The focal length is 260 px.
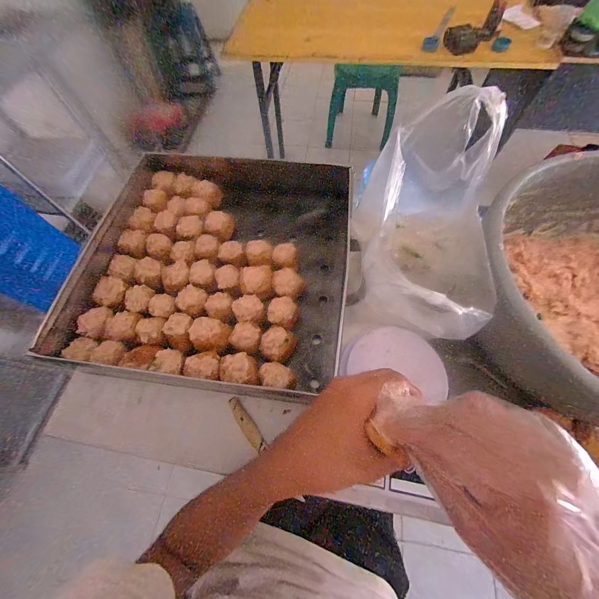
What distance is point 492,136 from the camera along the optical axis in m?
0.254

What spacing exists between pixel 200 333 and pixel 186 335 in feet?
0.069

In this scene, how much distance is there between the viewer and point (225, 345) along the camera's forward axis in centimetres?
36.4

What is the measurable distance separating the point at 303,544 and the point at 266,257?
45.0 centimetres

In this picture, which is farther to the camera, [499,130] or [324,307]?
[324,307]

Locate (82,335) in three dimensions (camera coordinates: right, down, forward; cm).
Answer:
(-31.2, 5.2, 37.0)

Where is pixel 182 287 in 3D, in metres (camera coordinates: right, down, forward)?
(-0.188, -0.019, 0.414)

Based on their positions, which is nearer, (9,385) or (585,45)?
(9,385)

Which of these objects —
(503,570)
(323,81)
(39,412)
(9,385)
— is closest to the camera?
(503,570)

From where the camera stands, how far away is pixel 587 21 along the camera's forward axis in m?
0.822

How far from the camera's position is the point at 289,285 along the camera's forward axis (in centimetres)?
40.8

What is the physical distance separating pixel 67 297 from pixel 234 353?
24.6cm

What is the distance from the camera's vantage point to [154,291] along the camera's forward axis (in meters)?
0.414

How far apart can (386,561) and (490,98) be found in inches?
25.47

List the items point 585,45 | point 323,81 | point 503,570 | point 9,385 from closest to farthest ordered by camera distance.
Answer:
1. point 503,570
2. point 9,385
3. point 585,45
4. point 323,81

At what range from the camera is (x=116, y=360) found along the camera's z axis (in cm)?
36.0

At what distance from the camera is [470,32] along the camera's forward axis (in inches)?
36.40

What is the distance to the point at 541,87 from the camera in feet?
3.113

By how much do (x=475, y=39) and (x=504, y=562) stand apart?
1444 millimetres

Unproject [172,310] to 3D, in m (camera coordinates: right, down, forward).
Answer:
(-0.196, 0.017, 0.396)

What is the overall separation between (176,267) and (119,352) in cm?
15.1

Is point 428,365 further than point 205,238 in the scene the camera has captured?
No

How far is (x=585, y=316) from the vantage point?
33.1 cm
